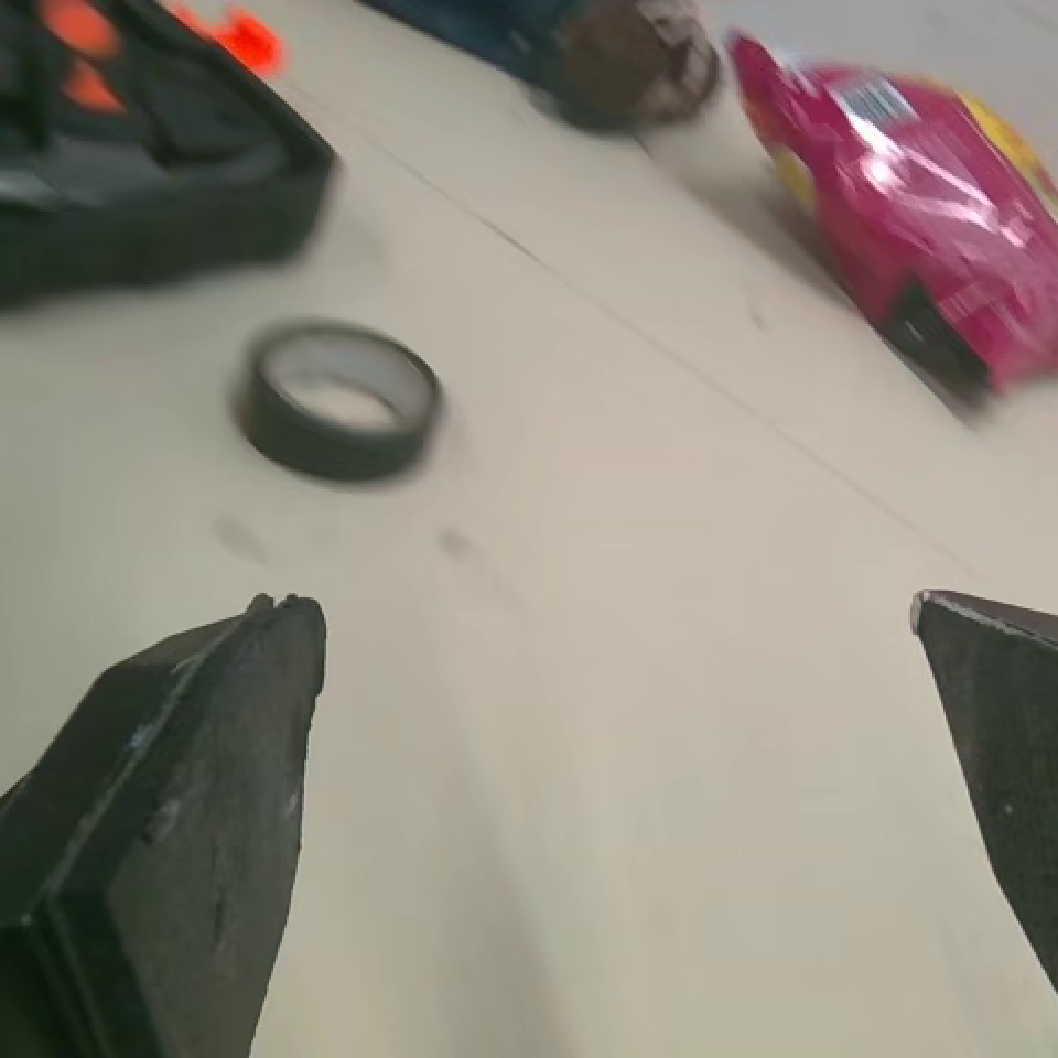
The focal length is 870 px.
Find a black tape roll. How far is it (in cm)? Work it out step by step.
Pixel: (307, 362)
Opposite edges: (247, 391), (438, 411)
Apparent size = √((438 − 247)² + (411 − 391)²) = 192 px
Real size ≈ 4.9 cm
Depth = focal length × real size ÷ apparent size = 870 × 4.9 ÷ 192 = 22.2 cm
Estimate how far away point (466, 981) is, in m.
0.144
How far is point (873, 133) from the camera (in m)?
0.409
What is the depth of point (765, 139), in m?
0.433
